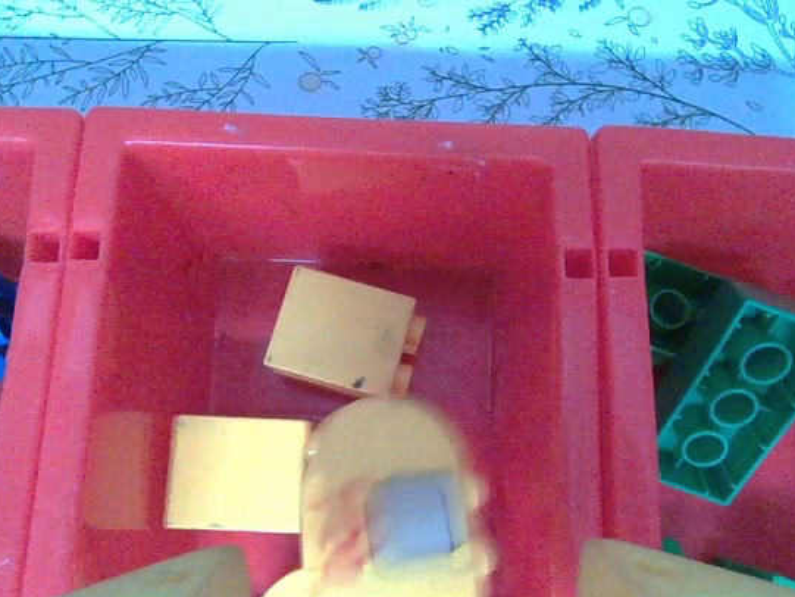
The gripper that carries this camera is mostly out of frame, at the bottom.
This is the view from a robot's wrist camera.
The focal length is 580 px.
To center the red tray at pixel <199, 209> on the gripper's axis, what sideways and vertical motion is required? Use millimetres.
Left by 59 mm, up by 40 mm
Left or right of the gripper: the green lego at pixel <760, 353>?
Right
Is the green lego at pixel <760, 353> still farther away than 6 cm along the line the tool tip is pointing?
Yes
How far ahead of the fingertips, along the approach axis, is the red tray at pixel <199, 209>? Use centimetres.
9.5 cm
